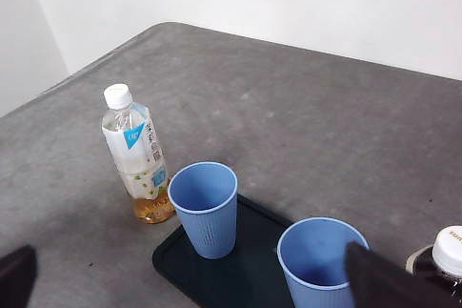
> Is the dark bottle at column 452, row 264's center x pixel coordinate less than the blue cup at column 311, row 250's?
no
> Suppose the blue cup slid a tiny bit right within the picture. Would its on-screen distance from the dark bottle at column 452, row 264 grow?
no
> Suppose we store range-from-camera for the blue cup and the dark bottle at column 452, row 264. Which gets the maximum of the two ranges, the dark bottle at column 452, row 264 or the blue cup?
the blue cup
